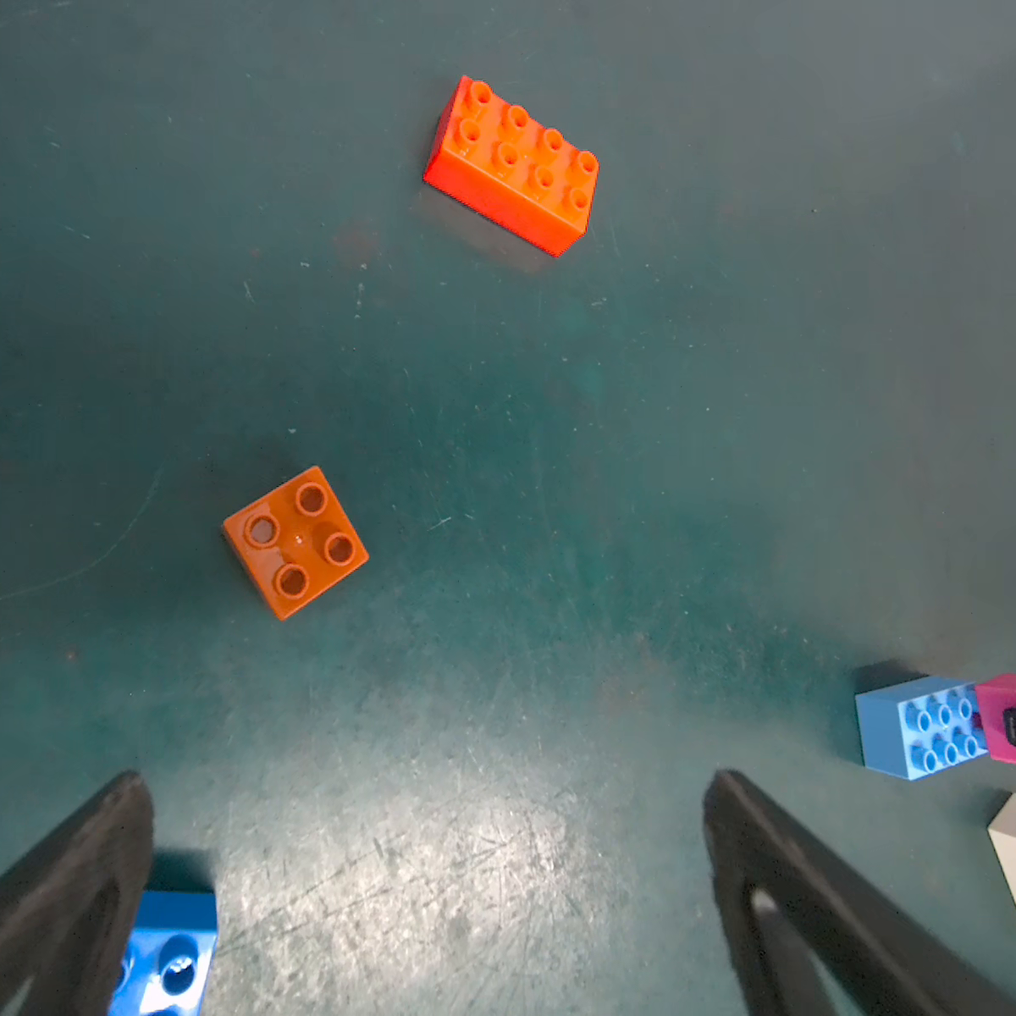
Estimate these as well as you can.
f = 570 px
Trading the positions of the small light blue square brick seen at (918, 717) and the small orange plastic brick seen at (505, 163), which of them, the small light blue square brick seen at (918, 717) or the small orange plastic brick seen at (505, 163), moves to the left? the small light blue square brick
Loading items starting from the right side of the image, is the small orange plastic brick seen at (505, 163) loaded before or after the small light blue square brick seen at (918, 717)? after
